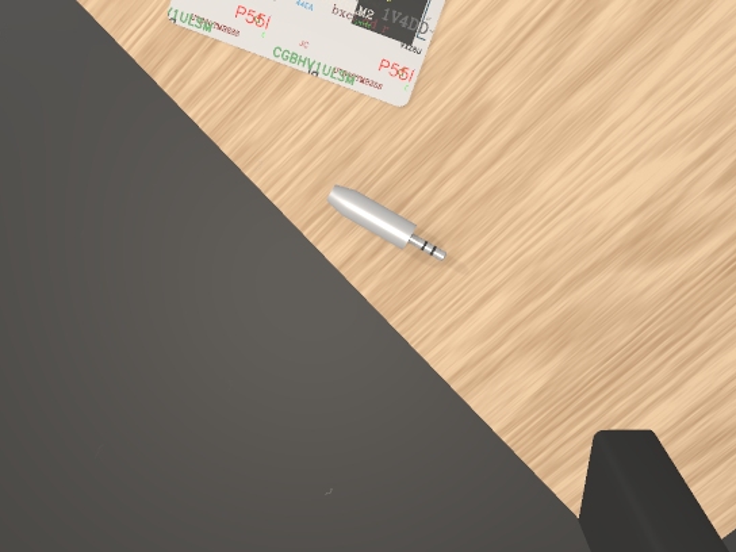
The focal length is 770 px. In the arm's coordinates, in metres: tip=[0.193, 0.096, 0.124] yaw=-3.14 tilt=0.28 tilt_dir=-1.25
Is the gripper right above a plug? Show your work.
Plug: pixel (379, 219)
Going straight down, the gripper lands at: (351, 276)
Offset right in the image ≈ 0.010 m
Offset up in the image ≈ 0.021 m
Image right, in the arm's axes = (cos(yaw), sin(yaw)) = (cos(-3.14), sin(-3.14)) = (-1.000, -0.002)
Image up, in the arm's axes = (-sin(yaw), cos(yaw)) = (0.002, -1.000)
Move = offset right × image right + offset up × image up = 0.010 × (-1.000, -0.002) + 0.021 × (0.002, -1.000) = (-0.010, -0.021) m
New position = tip + move = (0.193, 0.096) + (-0.010, -0.021) = (0.183, 0.075) m
Length of the move = √((-0.010)² + (-0.021)²) = 0.023 m
Lined up (within 0.02 m)? 0.023 ≥ 0.02, so no
